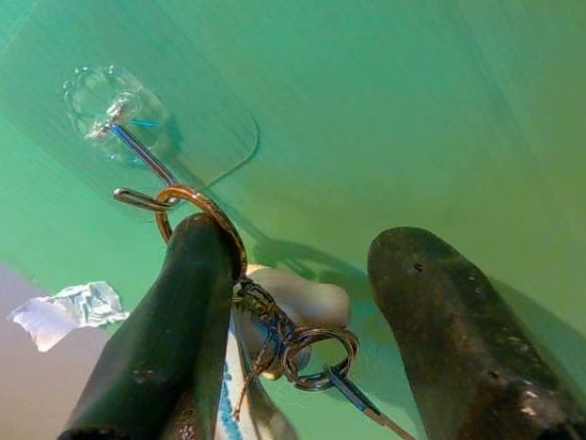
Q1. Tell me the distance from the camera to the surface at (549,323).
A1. 13.3 cm

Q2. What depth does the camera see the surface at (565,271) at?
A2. 11.9 cm

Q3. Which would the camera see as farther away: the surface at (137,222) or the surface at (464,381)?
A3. The surface at (137,222)

